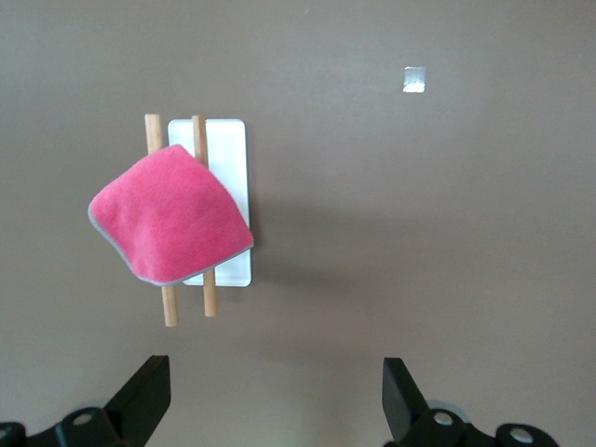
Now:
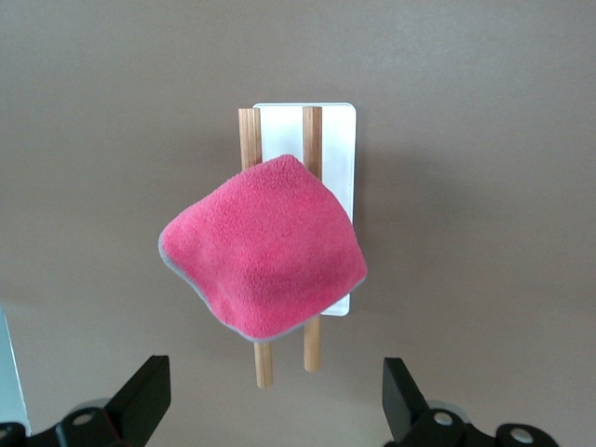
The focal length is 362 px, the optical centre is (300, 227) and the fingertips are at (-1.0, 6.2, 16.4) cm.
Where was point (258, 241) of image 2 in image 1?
[158, 203]
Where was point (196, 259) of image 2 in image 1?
[117, 222]
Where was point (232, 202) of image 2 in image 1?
[139, 175]
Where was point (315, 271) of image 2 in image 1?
[202, 228]
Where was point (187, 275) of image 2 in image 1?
[111, 237]
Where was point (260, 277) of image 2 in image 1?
[161, 230]
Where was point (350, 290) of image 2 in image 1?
[239, 251]
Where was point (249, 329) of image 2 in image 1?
[156, 275]
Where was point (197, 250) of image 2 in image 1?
[117, 214]
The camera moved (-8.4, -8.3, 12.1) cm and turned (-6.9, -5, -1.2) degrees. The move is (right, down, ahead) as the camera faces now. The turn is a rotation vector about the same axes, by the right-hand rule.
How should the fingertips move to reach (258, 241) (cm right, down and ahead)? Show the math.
Match in image 1: (158, 203)
Lens distortion: small
Corrected for the turn = (158, 203) rotated by (6.9, 5, 1.2) degrees = (192, 157)
Shift in y = 157 - 241 = -84 px
Pixels from centre = 157 - 227 = -70 px
Depth = (focal length * move down - pixels from centre * move ahead) / shift = (362 * (-8.3) - (-70) * 12.1) / (-84) = (-3004.6 - (-847)) / (-84) = -2157.6 / (-84) = 25.7 cm
Right of the camera = (x - centre x) * depth / focal length = (258 - 300) * 25.7 / 362 = -3.0 cm
Down from the camera = (y - centre y) * depth / focal length = (241 - 227) * 25.7 / 362 = 1.0 cm
Offset = (right, down, depth) - fingertips = (-3.0, 1.0, 25.7) - (-1.0, 6.2, 16.4) = (-2.0, -5.2, 9.3) cm
If I closed now, would that point be between the fingertips? no
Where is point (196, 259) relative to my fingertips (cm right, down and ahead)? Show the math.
Match in image 1: (117, 222)
Lens distortion: small
Corrected for the turn = (117, 222) rotated by (6.9, 5, 1.2) degrees = (154, 176)
Shift in y = 176 - 259 = -83 px
Pixels from centre = 176 - 227 = -51 px
Depth = (focal length * move down - pixels from centre * move ahead) / shift = (362 * (-8.3) - (-51) * 12.1) / (-83) = (-3004.6 - (-617.1)) / (-83) = -2387.5 / (-83) = 28.8 cm
Right of the camera = (x - centre x) * depth / focal length = (196 - 300) * 28.8 / 362 = -8.3 cm
Down from the camera = (y - centre y) * depth / focal length = (259 - 227) * 28.8 / 362 = 2.5 cm
Offset = (right, down, depth) - fingertips = (-8.3, 2.5, 28.8) - (-1.0, 6.2, 16.4) = (-7.3, -3.7, 12.4) cm
If I closed now, would that point be between the fingertips? no
